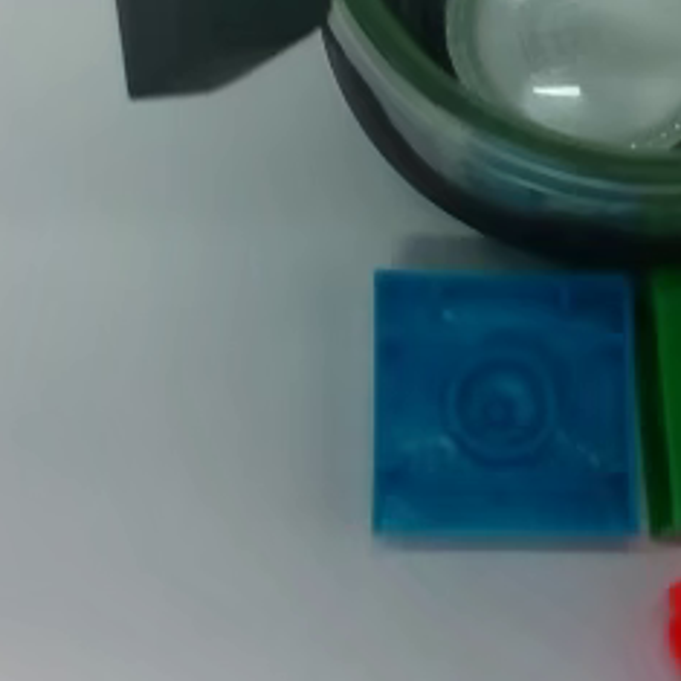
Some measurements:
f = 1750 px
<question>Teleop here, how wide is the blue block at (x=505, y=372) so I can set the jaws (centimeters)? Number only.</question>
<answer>3</answer>
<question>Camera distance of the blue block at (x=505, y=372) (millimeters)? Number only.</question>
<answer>215</answer>
